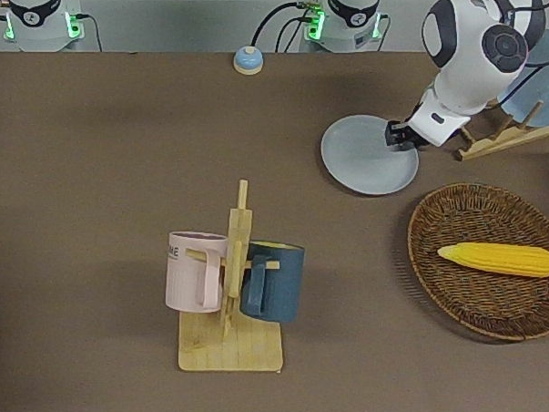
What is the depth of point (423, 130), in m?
0.90
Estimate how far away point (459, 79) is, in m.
0.84
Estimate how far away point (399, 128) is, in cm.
102.0
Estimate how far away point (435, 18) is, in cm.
86.8
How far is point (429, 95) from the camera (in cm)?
91.2
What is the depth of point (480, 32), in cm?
80.0
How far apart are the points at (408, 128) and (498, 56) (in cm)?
24.8
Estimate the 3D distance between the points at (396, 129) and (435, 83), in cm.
14.0
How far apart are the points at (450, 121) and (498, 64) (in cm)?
13.9
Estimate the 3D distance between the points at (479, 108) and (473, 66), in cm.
10.4
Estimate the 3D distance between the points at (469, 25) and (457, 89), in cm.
9.5
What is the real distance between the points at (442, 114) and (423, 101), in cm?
3.6
